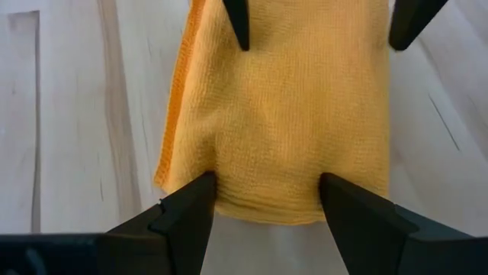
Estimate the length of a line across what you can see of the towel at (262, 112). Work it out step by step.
Physical span ≈ 10.3 cm
Opposite edges: (168, 112), (388, 112)
Apparent span = 388 - 168 = 220 px
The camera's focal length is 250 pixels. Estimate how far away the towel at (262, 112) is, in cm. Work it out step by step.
Distance from the camera = focal length × physical span / apparent span = 250 × 10.3 / 220 = 11.7 cm
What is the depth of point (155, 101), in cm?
12.8
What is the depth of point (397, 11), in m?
0.105
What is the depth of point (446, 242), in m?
0.047
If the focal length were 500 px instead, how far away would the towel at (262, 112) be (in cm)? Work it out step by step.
Distance from the camera = focal length × physical span / apparent span = 500 × 10.3 / 220 = 23.4 cm
